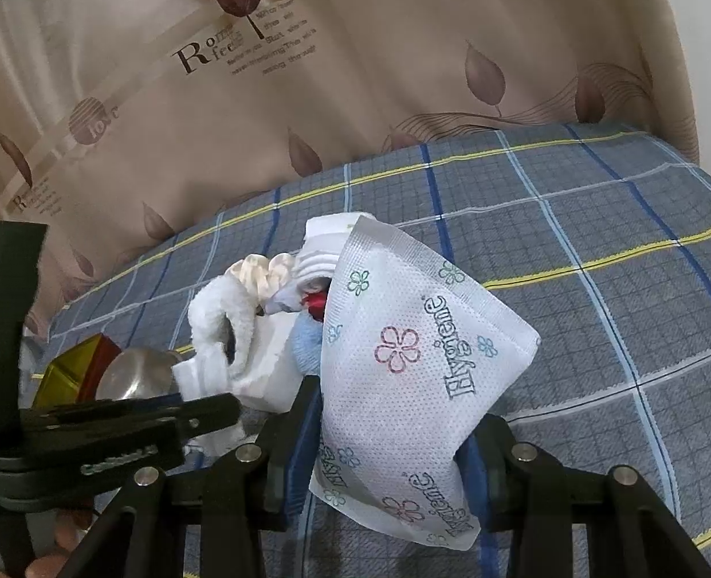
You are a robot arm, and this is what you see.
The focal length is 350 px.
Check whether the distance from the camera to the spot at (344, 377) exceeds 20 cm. no
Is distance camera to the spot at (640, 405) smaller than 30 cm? yes
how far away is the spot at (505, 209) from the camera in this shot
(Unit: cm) 31.8 cm.
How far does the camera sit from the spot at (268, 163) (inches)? The camera is 18.9 in from the spot at (268, 163).
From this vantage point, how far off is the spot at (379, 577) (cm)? It's about 14.1 cm away.
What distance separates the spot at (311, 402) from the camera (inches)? Around 3.9 in.
